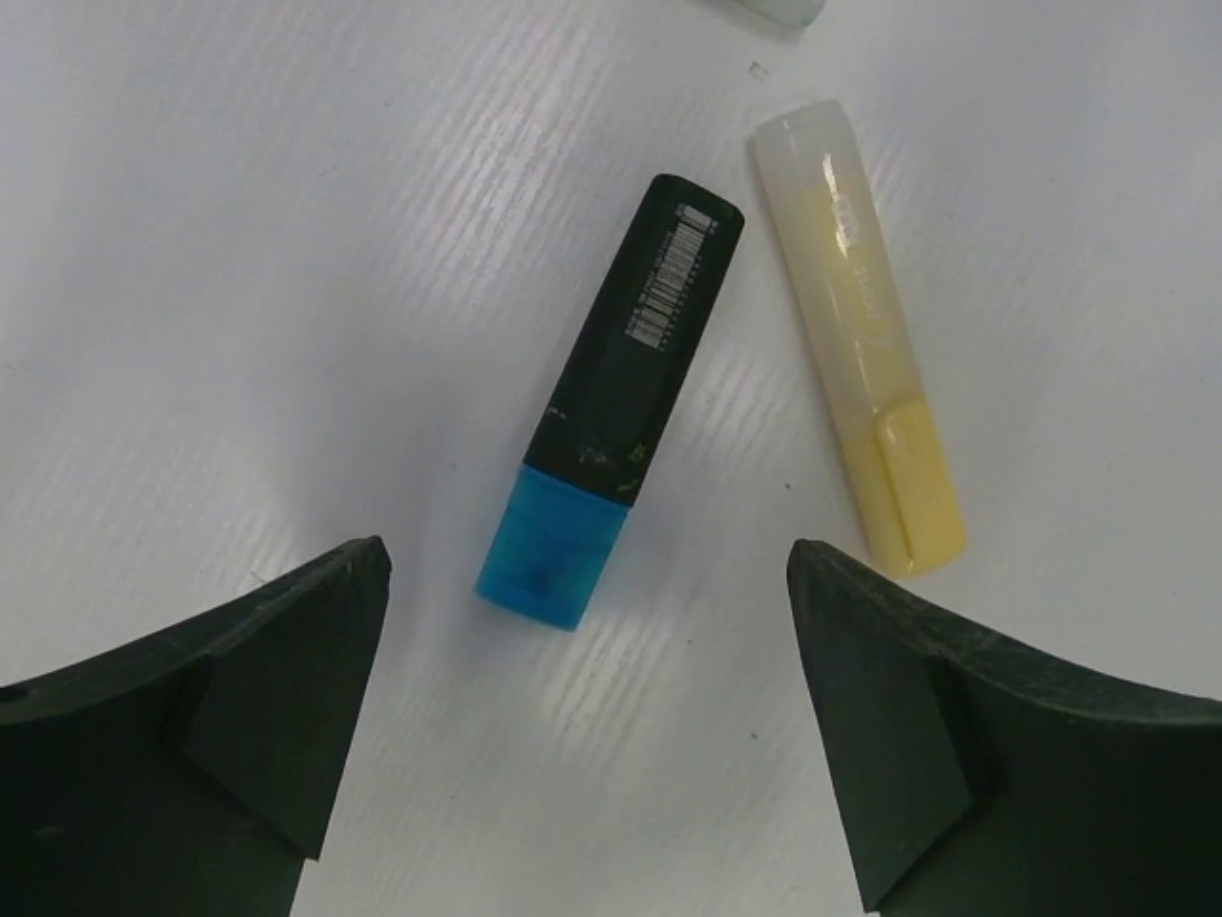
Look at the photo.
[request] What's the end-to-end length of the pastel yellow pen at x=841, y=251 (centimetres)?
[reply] My estimate is 11.8 cm.
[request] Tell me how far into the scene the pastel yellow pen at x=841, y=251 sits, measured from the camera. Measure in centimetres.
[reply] Maybe 17.5 cm.
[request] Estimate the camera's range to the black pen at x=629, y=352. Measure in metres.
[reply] Close to 0.166 m.
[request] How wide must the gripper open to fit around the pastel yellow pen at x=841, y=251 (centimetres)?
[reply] 2.4 cm, roughly.
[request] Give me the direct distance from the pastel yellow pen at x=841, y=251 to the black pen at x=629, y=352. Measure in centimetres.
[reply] 5.7 cm or so.
